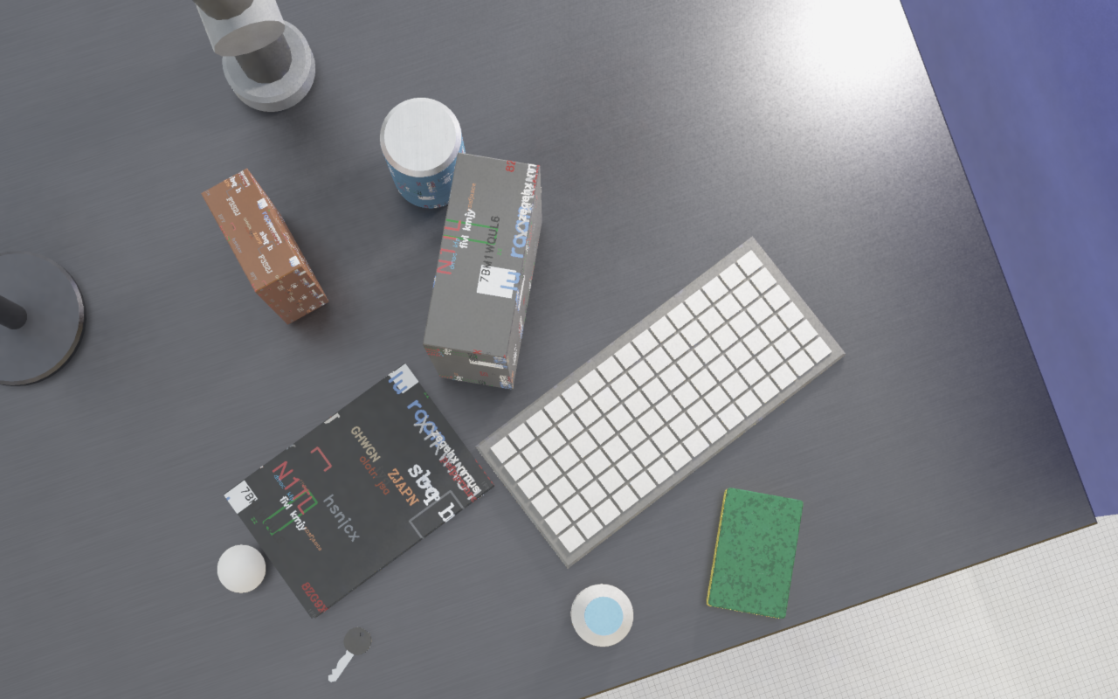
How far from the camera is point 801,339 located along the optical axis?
1457 millimetres

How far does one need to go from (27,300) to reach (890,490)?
759 mm

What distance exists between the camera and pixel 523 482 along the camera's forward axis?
1.44 m

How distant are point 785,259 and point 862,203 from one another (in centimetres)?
8.5

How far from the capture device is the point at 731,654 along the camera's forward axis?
7.548 ft

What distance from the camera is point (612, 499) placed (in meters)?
1.44

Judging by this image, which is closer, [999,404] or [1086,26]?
[1086,26]

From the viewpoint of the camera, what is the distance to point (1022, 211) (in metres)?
1.64

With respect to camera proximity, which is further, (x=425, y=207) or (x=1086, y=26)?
(x=425, y=207)

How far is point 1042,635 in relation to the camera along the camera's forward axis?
7.564ft

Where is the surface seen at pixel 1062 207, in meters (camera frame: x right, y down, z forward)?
(0.453, -0.128, 1.529)

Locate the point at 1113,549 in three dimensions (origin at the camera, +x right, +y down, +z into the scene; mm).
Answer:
(757, 272, 2322)

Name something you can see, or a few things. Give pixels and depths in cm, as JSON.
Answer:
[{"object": "key", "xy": [352, 647], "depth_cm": 143.3}]

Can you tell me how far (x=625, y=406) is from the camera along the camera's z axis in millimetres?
1452

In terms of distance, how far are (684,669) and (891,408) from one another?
0.92 meters

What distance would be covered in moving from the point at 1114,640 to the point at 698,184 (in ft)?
3.80

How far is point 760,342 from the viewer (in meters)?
1.46
